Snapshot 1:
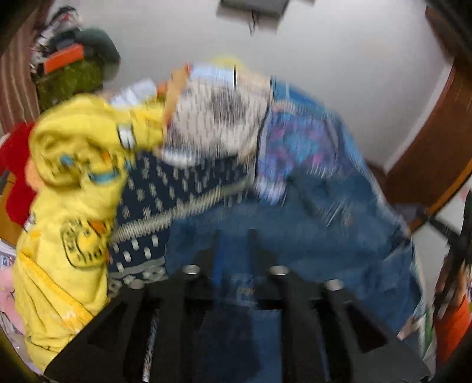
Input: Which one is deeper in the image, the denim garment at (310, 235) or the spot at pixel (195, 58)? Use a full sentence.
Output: Between the spot at pixel (195, 58) and the denim garment at (310, 235), the object deeper in the scene is the spot at pixel (195, 58).
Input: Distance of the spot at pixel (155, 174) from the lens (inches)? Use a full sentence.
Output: Relative to the camera, the spot at pixel (155, 174) sits at a depth of 9.5 inches.
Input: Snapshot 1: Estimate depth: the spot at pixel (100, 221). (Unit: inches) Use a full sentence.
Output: In camera coordinates, the spot at pixel (100, 221) has a depth of 7.6 inches.
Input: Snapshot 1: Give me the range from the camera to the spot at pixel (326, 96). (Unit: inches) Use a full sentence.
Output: The spot at pixel (326, 96) has a depth from the camera of 46.8 inches.
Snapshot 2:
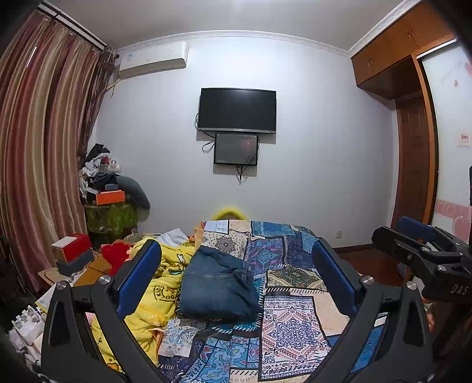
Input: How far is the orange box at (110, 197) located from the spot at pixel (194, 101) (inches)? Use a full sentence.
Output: From the orange box at (110, 197) to the spot at pixel (194, 101) it is 47.2 inches.
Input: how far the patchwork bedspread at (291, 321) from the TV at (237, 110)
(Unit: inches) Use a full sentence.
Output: The direct distance between the patchwork bedspread at (291, 321) and the TV at (237, 110) works out to 63.8 inches.
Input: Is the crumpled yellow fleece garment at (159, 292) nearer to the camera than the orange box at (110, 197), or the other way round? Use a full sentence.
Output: In the depth comparison of the orange box at (110, 197) and the crumpled yellow fleece garment at (159, 292), the closer one is the crumpled yellow fleece garment.
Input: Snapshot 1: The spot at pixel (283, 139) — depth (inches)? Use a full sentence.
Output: In camera coordinates, the spot at pixel (283, 139) has a depth of 16.4 inches.
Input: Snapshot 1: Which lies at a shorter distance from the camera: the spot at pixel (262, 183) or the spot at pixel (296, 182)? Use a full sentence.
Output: Comparing how far the spot at pixel (262, 183) and the spot at pixel (296, 182) are from the camera, the nearer is the spot at pixel (296, 182).
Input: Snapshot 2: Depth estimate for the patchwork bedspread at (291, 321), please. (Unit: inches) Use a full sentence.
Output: The estimated depth of the patchwork bedspread at (291, 321) from the camera is 15.6 inches.
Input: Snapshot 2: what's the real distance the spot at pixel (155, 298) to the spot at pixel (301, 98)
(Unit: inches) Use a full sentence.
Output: The direct distance between the spot at pixel (155, 298) and the spot at pixel (301, 98) works out to 77.9 inches.
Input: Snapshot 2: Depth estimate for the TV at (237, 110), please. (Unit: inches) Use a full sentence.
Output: The estimated depth of the TV at (237, 110) from the camera is 61.7 inches.
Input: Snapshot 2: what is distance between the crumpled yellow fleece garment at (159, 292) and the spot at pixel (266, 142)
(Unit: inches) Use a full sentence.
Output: Taking depth into account, the crumpled yellow fleece garment at (159, 292) and the spot at pixel (266, 142) are 60.2 inches apart.
